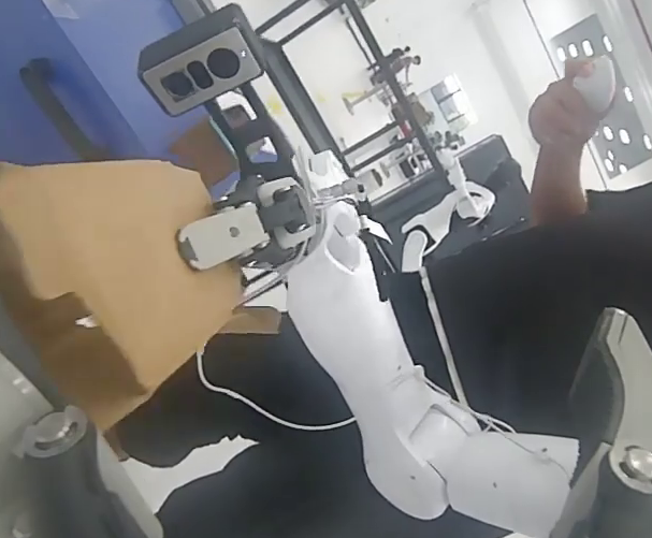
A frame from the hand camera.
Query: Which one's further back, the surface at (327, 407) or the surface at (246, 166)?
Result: surface at (327, 407)
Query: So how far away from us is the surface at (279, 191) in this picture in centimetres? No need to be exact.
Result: 28
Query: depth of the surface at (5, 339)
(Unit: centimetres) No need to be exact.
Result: 10
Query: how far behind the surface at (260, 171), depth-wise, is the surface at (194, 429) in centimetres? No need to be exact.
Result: 61
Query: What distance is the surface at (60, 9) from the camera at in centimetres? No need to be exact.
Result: 62
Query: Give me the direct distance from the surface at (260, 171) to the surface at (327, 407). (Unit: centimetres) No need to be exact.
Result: 48
